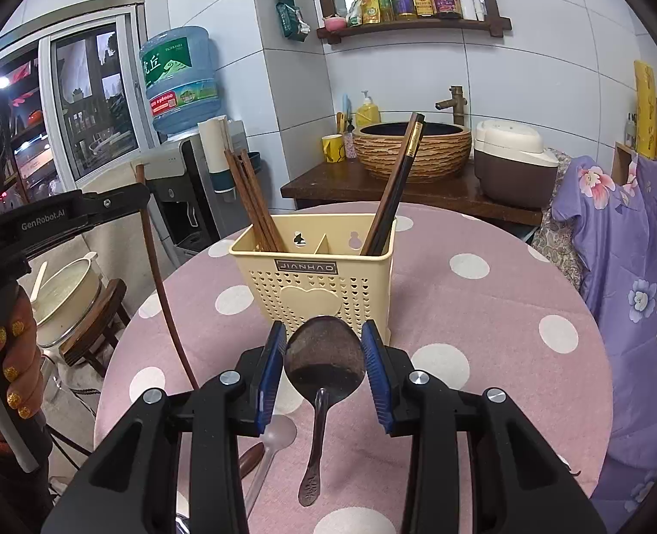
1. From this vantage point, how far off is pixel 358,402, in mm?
251
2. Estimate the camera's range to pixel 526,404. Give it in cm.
19.6
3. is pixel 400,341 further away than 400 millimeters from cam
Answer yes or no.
no
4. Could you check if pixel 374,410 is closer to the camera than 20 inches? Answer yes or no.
yes
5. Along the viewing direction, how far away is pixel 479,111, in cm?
76.7
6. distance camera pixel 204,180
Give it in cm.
74.7
